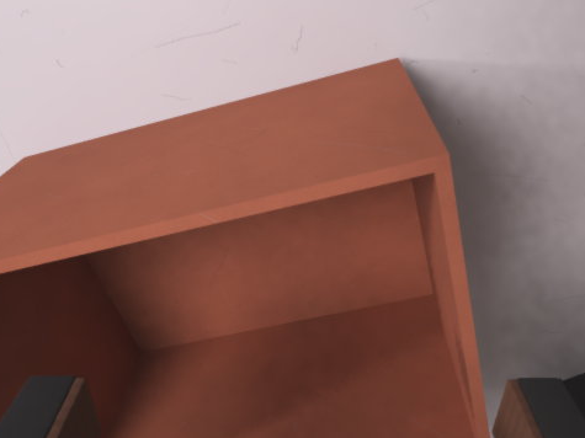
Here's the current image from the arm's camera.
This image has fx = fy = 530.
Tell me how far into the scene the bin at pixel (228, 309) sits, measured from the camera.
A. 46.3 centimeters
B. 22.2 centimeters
B
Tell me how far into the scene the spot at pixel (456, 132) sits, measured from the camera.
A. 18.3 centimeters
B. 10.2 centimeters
A
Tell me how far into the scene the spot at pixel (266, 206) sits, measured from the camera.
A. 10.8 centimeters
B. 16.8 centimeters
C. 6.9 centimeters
A
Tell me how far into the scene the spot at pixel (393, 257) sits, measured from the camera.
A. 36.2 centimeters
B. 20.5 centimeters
B
